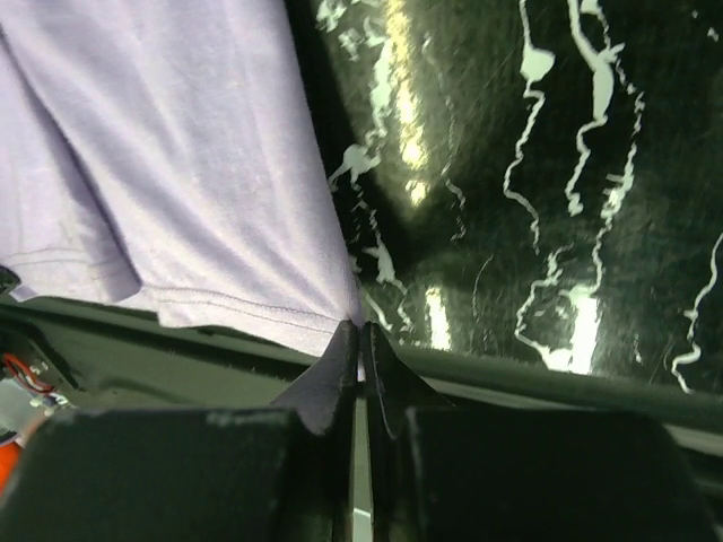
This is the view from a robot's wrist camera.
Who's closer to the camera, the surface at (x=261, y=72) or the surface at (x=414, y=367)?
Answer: surface at (x=261, y=72)
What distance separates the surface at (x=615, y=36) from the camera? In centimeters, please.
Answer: 9.3
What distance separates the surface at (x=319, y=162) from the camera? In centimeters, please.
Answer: 13.6
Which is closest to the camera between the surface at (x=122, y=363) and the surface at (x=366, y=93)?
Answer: surface at (x=366, y=93)
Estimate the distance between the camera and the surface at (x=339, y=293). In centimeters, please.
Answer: 15.3
